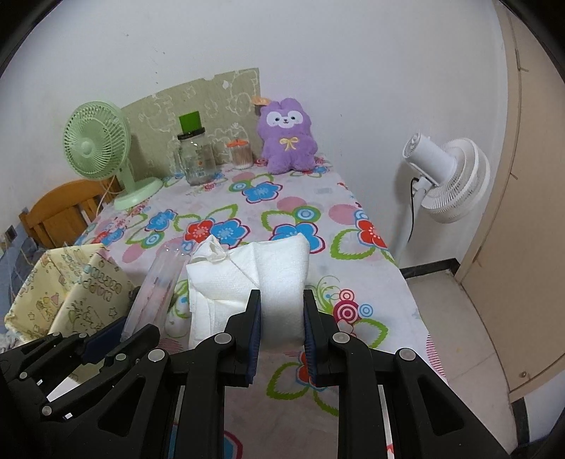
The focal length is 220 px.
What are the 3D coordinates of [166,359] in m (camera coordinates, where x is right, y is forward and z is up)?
(-0.042, 0.064, -0.043)

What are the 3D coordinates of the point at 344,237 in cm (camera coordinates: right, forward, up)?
(9.3, 30.9, 0.8)

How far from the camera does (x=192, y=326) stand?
0.432 ft

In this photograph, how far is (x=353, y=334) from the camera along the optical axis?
0.638ft

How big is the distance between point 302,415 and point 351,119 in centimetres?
70.1

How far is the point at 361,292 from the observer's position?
0.760ft

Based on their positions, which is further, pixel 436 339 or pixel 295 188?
pixel 436 339

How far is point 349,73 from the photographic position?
46.9 cm

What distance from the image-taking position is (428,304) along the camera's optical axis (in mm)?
943

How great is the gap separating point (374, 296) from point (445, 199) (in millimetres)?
468

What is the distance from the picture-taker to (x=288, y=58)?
443 mm

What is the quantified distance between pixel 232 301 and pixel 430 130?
2.752 feet

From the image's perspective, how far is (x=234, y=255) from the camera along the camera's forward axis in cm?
13.6

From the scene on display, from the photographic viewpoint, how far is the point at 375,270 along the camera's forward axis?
254 mm

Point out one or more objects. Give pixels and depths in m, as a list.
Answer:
- folded white cloth (254, 279): 0.128 m

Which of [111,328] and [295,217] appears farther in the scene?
[295,217]

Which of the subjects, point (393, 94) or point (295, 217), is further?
point (393, 94)

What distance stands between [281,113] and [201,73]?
0.905 feet
